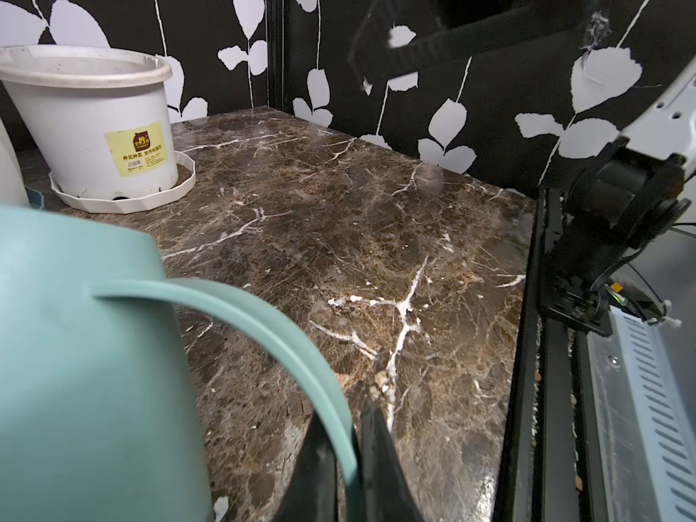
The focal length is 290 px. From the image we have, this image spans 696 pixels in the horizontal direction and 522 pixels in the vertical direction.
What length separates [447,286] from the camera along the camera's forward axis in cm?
34.3

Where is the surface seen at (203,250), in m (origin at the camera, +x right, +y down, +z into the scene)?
(-0.163, -0.012, 0.333)

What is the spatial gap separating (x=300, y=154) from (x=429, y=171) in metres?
0.27

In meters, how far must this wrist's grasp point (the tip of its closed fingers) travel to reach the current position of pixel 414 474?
0.14

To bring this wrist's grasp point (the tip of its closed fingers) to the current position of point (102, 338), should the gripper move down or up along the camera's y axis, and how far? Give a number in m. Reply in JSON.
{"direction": "up", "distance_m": 0.031}

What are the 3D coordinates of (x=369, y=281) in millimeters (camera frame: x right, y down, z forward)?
(24, 21, 332)

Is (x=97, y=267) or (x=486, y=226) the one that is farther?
(x=486, y=226)

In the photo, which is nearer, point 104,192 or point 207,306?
point 207,306

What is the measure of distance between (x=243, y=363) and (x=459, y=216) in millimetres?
384

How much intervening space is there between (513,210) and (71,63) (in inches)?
26.73

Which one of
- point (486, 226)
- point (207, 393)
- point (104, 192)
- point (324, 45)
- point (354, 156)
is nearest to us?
point (207, 393)

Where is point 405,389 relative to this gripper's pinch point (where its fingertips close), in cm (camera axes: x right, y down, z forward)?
(4.6, 5.1, 14.6)

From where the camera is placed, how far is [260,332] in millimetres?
71

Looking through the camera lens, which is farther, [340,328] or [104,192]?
[104,192]

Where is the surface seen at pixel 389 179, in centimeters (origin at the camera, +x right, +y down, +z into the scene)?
(7.8, -14.3, 54.4)

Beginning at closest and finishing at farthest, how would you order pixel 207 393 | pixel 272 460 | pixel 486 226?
1. pixel 272 460
2. pixel 207 393
3. pixel 486 226

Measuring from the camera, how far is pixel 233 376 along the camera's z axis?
0.760ft

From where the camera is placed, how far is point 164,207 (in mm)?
386

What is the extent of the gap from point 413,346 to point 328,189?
0.30 m

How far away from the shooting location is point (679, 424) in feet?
0.82

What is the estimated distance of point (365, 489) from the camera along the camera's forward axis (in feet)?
0.21

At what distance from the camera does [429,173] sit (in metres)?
0.59

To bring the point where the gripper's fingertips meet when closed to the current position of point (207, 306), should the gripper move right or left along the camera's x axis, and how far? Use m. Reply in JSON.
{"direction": "left", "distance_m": 0.035}

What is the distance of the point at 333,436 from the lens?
71mm

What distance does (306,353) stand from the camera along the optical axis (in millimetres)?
78

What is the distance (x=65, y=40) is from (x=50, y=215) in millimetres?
627

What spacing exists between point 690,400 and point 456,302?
0.22 metres
